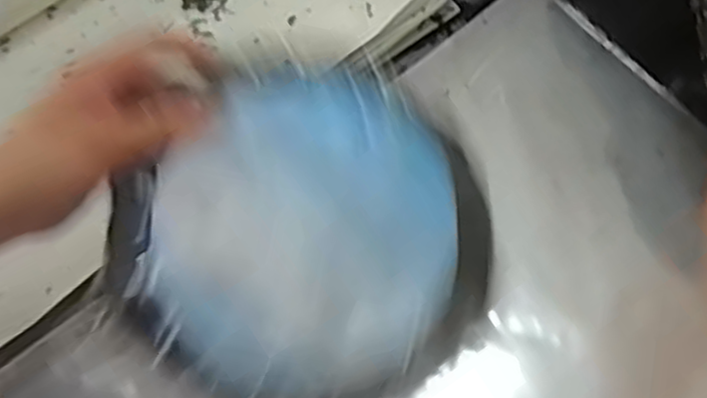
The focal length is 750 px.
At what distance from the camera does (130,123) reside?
39.3 cm

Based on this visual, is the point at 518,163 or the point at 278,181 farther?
the point at 518,163

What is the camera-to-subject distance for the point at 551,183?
0.480 metres

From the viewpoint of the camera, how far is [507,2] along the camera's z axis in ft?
1.683

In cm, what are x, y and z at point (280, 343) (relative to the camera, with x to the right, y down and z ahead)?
(-3.4, 7.0, 37.8)

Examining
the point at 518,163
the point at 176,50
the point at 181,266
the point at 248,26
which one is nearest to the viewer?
the point at 181,266

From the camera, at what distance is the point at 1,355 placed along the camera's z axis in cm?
49.2

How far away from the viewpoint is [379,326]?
38.5 cm

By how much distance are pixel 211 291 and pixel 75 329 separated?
0.505 ft

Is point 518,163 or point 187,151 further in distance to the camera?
point 518,163

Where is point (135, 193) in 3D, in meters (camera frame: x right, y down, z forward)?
(-0.106, -0.004, 0.385)

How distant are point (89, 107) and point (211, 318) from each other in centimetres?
11.9

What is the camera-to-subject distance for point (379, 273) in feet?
1.273

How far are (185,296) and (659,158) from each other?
0.302 m

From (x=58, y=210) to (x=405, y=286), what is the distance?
18.2 centimetres

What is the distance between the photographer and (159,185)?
387 mm

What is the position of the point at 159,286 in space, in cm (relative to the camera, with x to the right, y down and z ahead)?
(-9.0, 4.1, 36.8)

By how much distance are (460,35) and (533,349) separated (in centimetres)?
21.7

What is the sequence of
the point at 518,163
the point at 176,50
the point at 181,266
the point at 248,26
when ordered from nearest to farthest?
the point at 181,266 < the point at 176,50 < the point at 518,163 < the point at 248,26

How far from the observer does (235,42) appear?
0.543 metres

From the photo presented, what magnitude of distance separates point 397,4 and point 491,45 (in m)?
0.075

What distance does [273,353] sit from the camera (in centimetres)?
37.7

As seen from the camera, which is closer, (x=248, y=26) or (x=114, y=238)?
(x=114, y=238)
